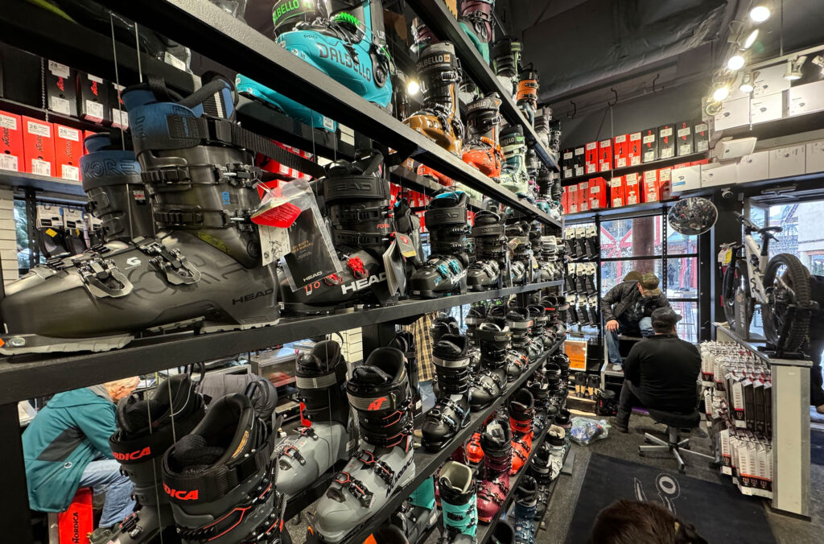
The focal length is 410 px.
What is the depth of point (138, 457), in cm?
66.8
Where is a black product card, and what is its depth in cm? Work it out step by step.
Location: (307, 251)
Opposite edges: (302, 211), (311, 282)
Span in pixels = sqrt((311 - 302)^2 + (282 - 211)^2) = 72 px
True span: about 13.6 cm
Distance from the camera = focal length * true span / span in pixels = 410 * 13.6 / 72 = 77.4 cm
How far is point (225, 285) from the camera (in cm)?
63.6
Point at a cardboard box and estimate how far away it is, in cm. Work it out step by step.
Location: (38, 146)
Opposite edges: (34, 119), (43, 175)
Span in pixels = sqrt((43 - 34)^2 + (175 - 119)^2) = 57 px
True span: about 19.7 cm
Distance from the camera = focal length * true span / span in pixels = 410 * 19.7 / 57 = 141.7 cm
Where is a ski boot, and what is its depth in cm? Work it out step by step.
Location: (351, 240)
Opposite edges: (333, 311), (374, 150)
Span in pixels = sqrt((374 - 333)^2 + (311 - 150)^2) = 166 px
True span: about 35.9 cm
Distance from the camera = focal length * true span / span in pixels = 410 * 35.9 / 166 = 88.7 cm
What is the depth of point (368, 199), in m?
0.896
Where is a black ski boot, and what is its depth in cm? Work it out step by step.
Location: (319, 416)
Opposite edges: (297, 494), (331, 340)
Span in pixels = sqrt((331 - 297)^2 + (494 - 340)^2) = 158 px
True span: about 38.3 cm
Distance from the camera = focal length * true span / span in pixels = 410 * 38.3 / 158 = 99.4 cm
